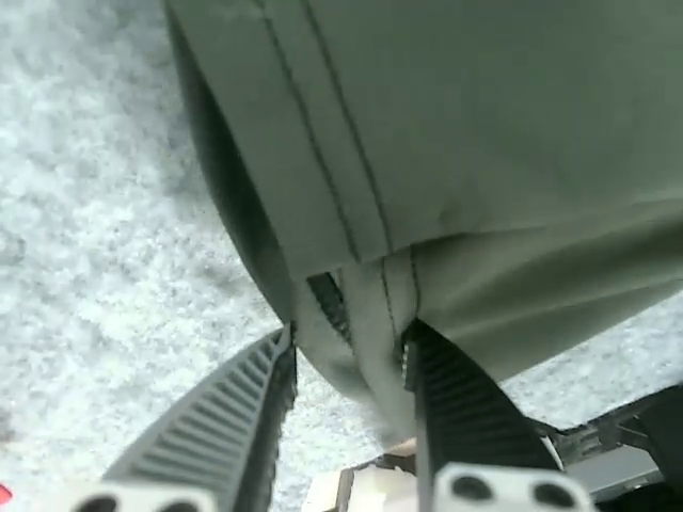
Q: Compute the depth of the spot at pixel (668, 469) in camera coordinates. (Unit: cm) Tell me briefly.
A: It's about 21.7 cm away.
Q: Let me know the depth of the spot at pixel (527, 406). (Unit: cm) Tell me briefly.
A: It's roughly 21.5 cm from the lens.
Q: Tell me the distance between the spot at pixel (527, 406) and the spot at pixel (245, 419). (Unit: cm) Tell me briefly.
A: Looks like 16.4 cm.
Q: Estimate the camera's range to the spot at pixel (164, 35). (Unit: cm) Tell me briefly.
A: Its depth is about 9.4 cm.
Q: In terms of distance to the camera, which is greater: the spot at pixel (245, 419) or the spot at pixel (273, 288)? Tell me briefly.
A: It's the spot at pixel (273, 288).
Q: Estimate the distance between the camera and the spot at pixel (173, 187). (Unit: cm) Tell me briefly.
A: Maybe 11.5 cm.
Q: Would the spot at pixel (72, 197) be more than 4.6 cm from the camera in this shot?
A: Yep.
